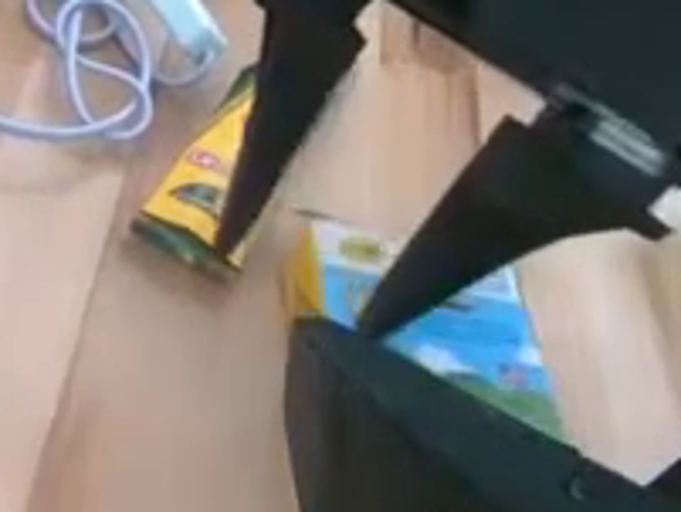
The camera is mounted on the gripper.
<question>How far are the spot at pixel (x=330, y=262) and the spot at pixel (x=354, y=293) from each other in centimeters?</question>
<answer>1.3 centimetres.</answer>
<question>How far are the spot at pixel (x=408, y=303) and the spot at pixel (x=469, y=408) from each other?
[1] 21.5 centimetres
[2] 11.6 centimetres</question>
<answer>1</answer>
<question>How far are the spot at pixel (x=259, y=306) and the spot at pixel (x=150, y=313) from each other?
[1] 4.0 centimetres
[2] 2.1 centimetres</question>
<answer>1</answer>
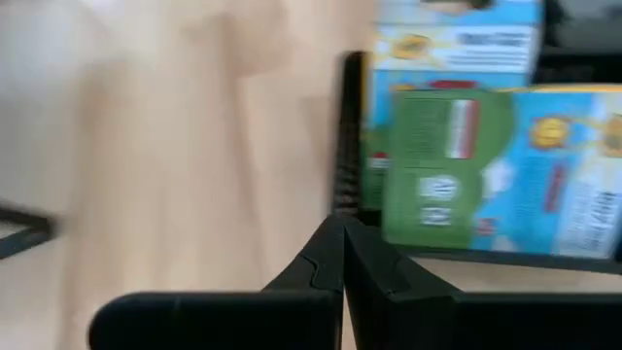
<question>How far are the spot at pixel (x=506, y=200) and the spot at pixel (x=537, y=64) from each other?
[1] 2.0 centimetres
[2] 3.2 centimetres
[3] 8.2 centimetres
[4] 5.1 centimetres</question>
<answer>3</answer>
<question>How far are the spot at pixel (x=476, y=54) and the spot at pixel (x=359, y=69) from each other?
[1] 5.7 centimetres
[2] 2.0 centimetres
[3] 3.3 centimetres</question>
<answer>1</answer>
<question>How far are the spot at pixel (x=444, y=253) and the spot at pixel (x=42, y=304) from each other?
[1] 12.8 centimetres
[2] 25.3 centimetres
[3] 50.1 centimetres
[4] 6.4 centimetres</question>
<answer>2</answer>
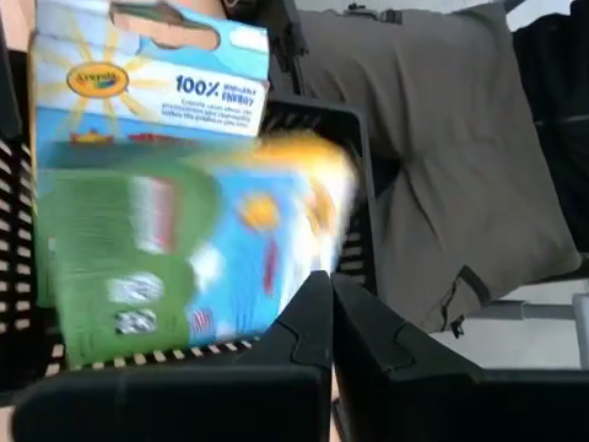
<question>How far are the spot at pixel (x=287, y=75) and the spot at pixel (x=368, y=346) from each other?
[1] 19.1 centimetres
[2] 9.2 centimetres</question>
<answer>1</answer>
<question>How far are the spot at pixel (x=314, y=208) and the spot at pixel (x=503, y=90) from each other?
[1] 60.8 centimetres
[2] 117.6 centimetres</question>
<answer>1</answer>
<question>How far are the spot at pixel (x=577, y=260) and the spot at pixel (x=373, y=113) from each other?
[1] 67.2 centimetres
[2] 23.6 centimetres
[3] 39.9 centimetres</question>
<answer>3</answer>
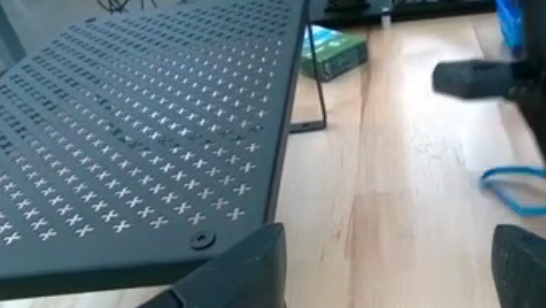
<question>How far are the spot at pixel (x=487, y=154) and the spot at pixel (x=18, y=83) from each other?
[1] 18.4 centimetres
[2] 36.3 centimetres</question>
<answer>2</answer>
<question>How far are the spot at pixel (x=221, y=10) and the spot at pixel (x=256, y=49) from each other?
[1] 6.5 centimetres
[2] 9.6 centimetres
[3] 4.3 centimetres</question>
<answer>2</answer>
<question>How far are the spot at pixel (x=165, y=81) and the spot at pixel (x=369, y=20) from each other?
[1] 21.7 centimetres
[2] 44.8 centimetres
[3] 10.5 centimetres</question>
<answer>2</answer>
